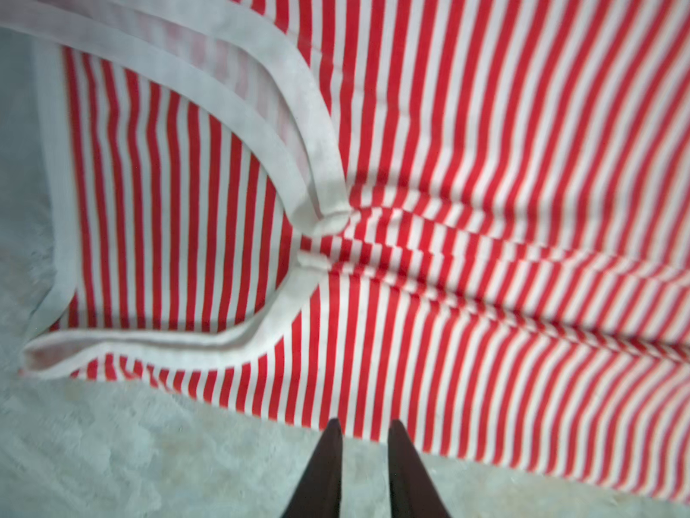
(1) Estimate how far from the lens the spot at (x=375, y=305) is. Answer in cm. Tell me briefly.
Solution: The z-distance from the camera to the spot at (x=375, y=305) is 14.4 centimeters.
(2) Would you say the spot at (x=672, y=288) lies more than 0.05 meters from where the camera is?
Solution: Yep
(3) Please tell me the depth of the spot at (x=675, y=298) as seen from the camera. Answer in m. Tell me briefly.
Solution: The spot at (x=675, y=298) is at a depth of 0.122 meters.
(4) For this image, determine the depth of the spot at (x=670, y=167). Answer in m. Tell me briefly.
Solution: Seen from the camera, the spot at (x=670, y=167) lies at a depth of 0.109 meters.
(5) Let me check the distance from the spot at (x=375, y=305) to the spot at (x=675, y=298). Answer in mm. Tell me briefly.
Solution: Between the spot at (x=375, y=305) and the spot at (x=675, y=298), the distance is 137 millimeters.
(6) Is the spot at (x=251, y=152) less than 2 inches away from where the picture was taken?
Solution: Nope
